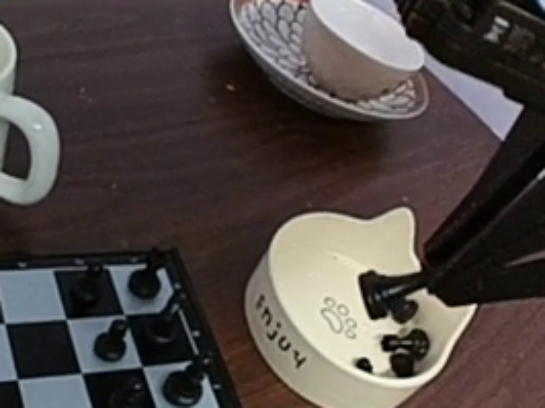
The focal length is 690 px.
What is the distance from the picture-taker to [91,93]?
49.6 cm

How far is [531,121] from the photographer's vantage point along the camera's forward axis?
215mm

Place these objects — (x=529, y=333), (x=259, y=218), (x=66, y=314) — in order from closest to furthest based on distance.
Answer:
(x=66, y=314)
(x=259, y=218)
(x=529, y=333)

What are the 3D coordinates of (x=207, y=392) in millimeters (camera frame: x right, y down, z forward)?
(-31, 94, 333)

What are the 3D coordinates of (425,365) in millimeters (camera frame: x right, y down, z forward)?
(96, 97, 410)

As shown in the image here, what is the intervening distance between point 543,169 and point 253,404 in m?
0.214

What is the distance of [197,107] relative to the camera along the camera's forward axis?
53.8 cm

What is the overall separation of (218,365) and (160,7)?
0.406 m

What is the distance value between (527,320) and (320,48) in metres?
0.286

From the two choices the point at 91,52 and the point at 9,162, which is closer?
the point at 9,162

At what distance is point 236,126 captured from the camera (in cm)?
54.3

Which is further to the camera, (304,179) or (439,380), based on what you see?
(304,179)

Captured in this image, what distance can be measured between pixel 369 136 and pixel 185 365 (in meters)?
0.349

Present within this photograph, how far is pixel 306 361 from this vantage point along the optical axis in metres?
0.365

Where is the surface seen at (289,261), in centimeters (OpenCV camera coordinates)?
(1.1, 3.6, 43.7)

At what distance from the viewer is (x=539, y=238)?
0.672ft

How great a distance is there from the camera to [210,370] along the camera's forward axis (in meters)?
0.344

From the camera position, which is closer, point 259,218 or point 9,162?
point 9,162

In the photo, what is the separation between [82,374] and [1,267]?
0.238 ft

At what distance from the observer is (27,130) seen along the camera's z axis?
13.15 inches

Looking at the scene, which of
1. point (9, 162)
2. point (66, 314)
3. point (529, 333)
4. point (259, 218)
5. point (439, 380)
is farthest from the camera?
point (529, 333)

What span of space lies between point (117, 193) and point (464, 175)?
0.366m

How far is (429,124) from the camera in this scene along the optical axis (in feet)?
2.297
